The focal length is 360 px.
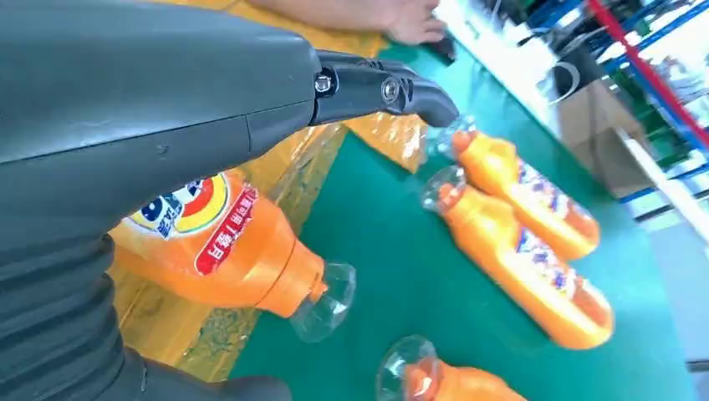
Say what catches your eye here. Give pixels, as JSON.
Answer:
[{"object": "orange bottle", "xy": [226, 251]}]

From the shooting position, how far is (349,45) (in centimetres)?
49.1

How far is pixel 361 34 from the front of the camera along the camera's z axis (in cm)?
51.6

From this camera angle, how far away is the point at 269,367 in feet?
0.84

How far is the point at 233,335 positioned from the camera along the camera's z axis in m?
0.25

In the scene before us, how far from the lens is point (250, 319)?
263 millimetres

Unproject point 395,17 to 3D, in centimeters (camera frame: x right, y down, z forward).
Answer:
(5.0, -26.2, 50.2)

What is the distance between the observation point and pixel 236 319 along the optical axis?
257 millimetres

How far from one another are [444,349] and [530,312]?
14.9 cm

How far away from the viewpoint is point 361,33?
51.6 centimetres

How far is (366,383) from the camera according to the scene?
293 millimetres

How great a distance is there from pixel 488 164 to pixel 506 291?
0.555 feet

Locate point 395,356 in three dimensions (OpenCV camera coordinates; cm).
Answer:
(3.0, 13.2, 30.8)
